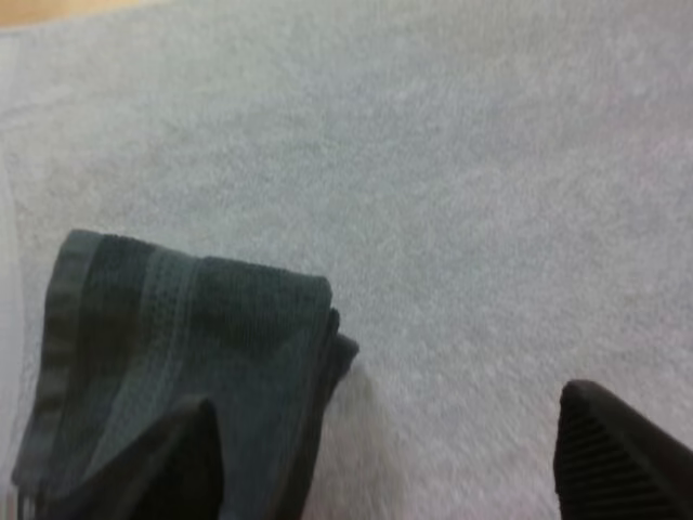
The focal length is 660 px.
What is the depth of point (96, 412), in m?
0.339
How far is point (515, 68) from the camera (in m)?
0.512
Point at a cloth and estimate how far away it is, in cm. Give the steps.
Location: (153, 325)
Edge pixels: (41, 362), (321, 414)
Size in the image = sqrt((321 - 41)^2 + (414 - 362)^2) = 285 px
True size: about 14.7 cm
Distance = focal length * true size / size in the image = 660 * 14.7 / 285 = 34.0 cm
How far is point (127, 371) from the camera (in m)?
0.344
